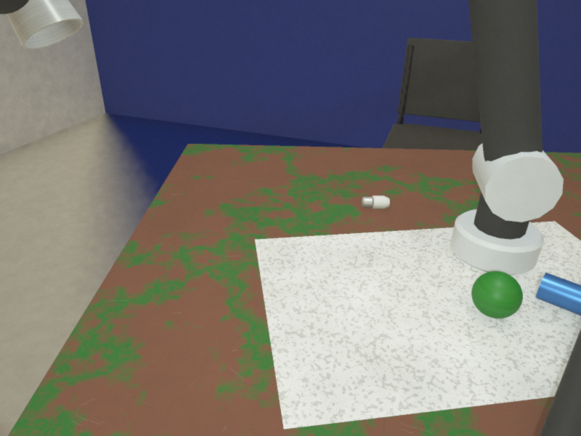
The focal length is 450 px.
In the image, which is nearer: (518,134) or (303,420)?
(303,420)

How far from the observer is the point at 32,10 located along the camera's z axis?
44.7 centimetres

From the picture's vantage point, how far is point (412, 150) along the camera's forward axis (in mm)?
799

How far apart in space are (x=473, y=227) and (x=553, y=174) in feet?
0.325

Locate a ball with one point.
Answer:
(497,294)

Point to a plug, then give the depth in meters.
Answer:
[375,202], 0.592 meters

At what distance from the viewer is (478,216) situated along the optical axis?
0.488 meters

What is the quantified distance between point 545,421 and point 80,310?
5.461 ft

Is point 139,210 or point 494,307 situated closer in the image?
point 494,307

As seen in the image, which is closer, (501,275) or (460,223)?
(501,275)

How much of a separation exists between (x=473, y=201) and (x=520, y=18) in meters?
0.295

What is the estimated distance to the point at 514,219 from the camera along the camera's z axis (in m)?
0.449

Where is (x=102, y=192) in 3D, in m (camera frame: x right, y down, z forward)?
(-1.046, -0.144, 2.522)

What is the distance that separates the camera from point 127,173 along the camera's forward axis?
2.756 meters

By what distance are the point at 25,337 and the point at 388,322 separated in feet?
5.030

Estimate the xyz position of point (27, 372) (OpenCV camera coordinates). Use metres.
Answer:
(-0.818, 0.480, 1.408)

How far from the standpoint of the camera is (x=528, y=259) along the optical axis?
46.6 centimetres

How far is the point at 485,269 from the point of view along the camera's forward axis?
0.476 metres

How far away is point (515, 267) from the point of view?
0.468 metres
